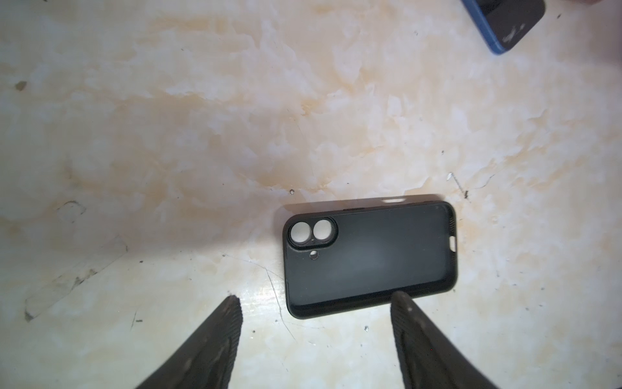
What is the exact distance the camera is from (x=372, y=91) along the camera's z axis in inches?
7.09

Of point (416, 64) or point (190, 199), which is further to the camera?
point (416, 64)

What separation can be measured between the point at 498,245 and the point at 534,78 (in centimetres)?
15.8

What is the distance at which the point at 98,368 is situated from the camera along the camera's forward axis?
144mm

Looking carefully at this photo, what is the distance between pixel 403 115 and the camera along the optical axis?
0.610 ft

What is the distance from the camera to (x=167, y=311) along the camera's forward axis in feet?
0.498

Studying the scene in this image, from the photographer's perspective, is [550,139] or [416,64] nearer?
[416,64]

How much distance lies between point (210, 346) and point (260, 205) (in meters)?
0.100

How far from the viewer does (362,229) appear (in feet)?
0.583

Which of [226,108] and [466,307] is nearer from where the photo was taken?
[226,108]

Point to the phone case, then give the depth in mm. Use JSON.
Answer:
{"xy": [370, 259], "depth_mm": 180}

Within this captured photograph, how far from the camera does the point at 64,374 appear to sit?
0.140 metres

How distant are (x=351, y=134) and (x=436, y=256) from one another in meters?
0.125

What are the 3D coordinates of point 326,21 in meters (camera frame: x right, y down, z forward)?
(0.009, -0.121, 0.171)

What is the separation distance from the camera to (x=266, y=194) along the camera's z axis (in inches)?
6.47

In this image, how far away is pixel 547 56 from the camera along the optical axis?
21.7cm

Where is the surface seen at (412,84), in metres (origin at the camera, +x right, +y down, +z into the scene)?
(0.085, -0.082, 0.187)

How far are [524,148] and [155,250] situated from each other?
1.084 feet
